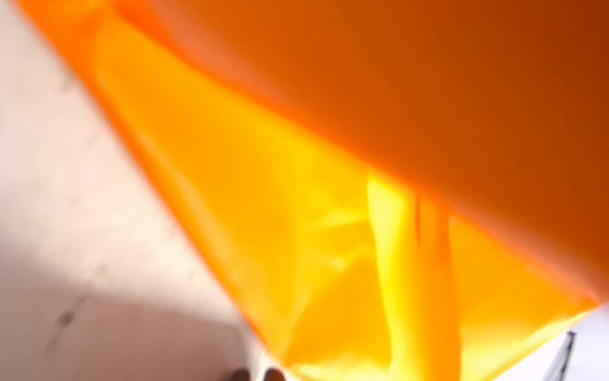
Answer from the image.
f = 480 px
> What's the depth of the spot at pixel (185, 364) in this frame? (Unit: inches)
3
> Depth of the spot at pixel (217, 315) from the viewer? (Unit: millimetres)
90
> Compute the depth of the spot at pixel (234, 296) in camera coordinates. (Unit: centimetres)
9
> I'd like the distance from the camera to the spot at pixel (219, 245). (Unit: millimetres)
83
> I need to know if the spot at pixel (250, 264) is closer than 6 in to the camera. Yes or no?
Yes.
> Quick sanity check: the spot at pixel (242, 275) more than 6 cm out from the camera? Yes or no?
Yes.
